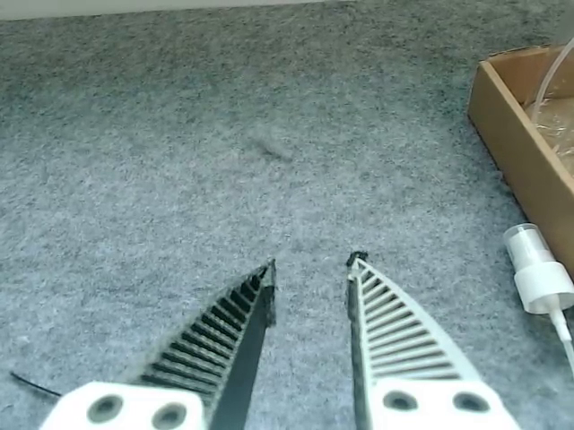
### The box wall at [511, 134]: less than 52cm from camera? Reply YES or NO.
YES.

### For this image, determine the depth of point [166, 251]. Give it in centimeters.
Approx. 24.0cm.

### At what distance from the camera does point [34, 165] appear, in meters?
Approx. 0.294m.

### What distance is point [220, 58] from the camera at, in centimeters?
Approx. 34.1cm.

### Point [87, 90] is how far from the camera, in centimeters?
Approx. 33.6cm.

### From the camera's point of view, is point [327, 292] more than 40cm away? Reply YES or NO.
NO.

